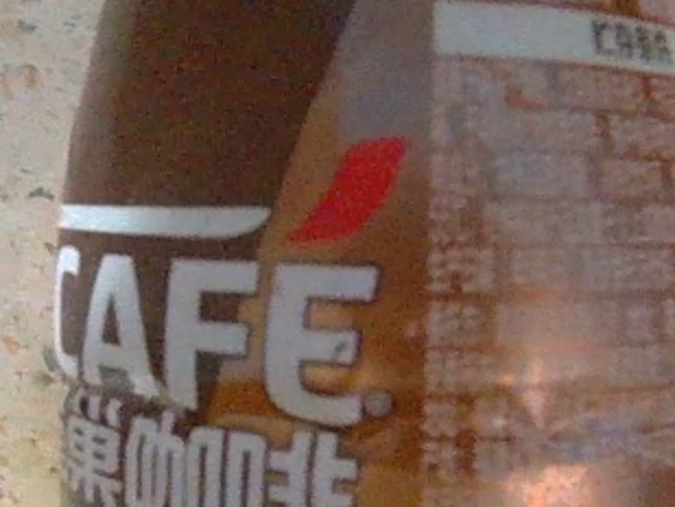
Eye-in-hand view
Q1. Measured from the camera, is the brown coffee bottle at [409, 309] farther than pixel [49, 169]? Answer yes or no.
A1. no

Q2. What's the z-distance of pixel [361, 228] from the camera, in m?
A2. The depth is 0.055 m.

Q3. If I'm looking through this camera, how far away is pixel [435, 86], in m?
A3. The camera is 0.056 m from pixel [435, 86].

Q4. Depth reading at pixel [140, 86], in m?
A4. 0.063 m or so.

Q5. Let me check the distance from the brown coffee bottle at [409, 309] to pixel [361, 228]. I need it in m.
A5. Close to 0.006 m.

Q6. Estimate depth: pixel [623, 46]. I need it in m.
A6. Depth: 0.060 m.

Q7. From where this photo was taken, how far away is pixel [188, 457], in m?
A7. Depth: 0.058 m.

